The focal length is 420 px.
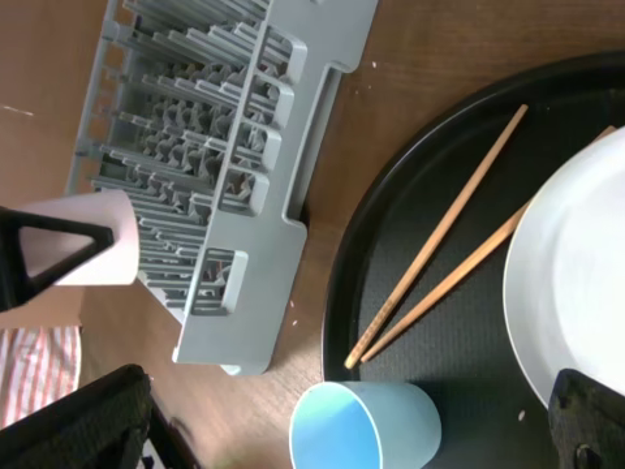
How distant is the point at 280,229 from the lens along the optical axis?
1.328 feet

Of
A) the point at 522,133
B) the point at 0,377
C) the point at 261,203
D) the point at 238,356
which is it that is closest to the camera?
the point at 522,133

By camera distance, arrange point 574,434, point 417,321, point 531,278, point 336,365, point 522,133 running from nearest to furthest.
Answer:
point 574,434 < point 531,278 < point 522,133 < point 417,321 < point 336,365

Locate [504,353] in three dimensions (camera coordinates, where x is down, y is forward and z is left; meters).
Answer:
(0.077, 0.263, -0.124)

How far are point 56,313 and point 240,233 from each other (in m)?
0.72

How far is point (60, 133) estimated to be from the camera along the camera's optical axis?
802mm

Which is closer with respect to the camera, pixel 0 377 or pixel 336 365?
pixel 336 365

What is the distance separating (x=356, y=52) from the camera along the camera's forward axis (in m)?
0.40

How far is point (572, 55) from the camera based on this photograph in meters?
0.26

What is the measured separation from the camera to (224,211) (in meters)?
0.37

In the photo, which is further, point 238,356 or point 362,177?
point 238,356

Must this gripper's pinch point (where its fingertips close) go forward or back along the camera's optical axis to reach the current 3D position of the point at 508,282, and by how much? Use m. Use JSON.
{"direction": "forward", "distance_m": 0.153}

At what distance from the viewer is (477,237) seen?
287mm

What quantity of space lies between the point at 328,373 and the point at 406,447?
0.382ft

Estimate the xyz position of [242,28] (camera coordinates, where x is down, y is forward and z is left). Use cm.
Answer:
(-20.7, 43.0, 6.9)

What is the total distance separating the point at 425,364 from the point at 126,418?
255mm

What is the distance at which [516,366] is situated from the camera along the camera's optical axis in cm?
25.7

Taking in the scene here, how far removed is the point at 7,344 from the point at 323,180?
0.83 meters

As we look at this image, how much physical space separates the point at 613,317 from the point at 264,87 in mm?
310

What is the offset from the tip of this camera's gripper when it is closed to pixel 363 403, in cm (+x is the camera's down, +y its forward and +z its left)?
(6.2, 14.7, -2.2)

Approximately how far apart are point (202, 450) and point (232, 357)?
0.608 feet

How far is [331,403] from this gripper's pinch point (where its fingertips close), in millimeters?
200

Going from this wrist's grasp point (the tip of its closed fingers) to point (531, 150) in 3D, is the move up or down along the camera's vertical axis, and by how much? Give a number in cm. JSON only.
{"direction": "up", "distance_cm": 9.0}

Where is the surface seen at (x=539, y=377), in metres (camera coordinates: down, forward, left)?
(0.082, 0.231, -0.130)

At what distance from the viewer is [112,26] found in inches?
27.06

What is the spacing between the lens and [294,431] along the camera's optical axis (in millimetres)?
277

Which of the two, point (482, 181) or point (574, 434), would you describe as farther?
point (482, 181)
